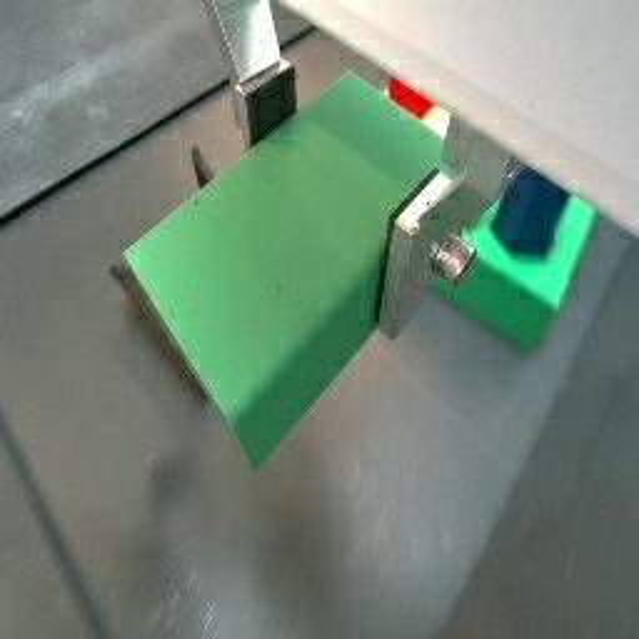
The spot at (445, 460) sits eleven inches from the camera.
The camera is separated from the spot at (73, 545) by ten inches.
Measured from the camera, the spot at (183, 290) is five inches away.
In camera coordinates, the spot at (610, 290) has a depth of fourteen inches.
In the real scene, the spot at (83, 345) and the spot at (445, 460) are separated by twelve inches, point to point.
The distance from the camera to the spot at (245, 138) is six inches.
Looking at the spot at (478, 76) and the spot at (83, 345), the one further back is the spot at (83, 345).
